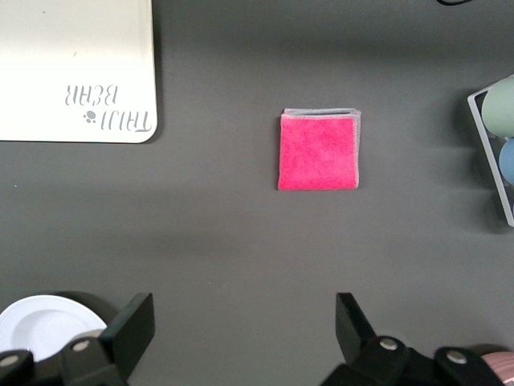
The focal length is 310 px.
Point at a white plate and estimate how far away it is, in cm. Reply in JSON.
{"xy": [40, 323], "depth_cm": 55.3}
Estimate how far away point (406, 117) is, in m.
0.467
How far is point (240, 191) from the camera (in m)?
0.499
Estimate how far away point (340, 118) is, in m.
0.456
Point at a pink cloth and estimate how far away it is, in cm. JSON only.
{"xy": [318, 138], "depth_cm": 46.5}
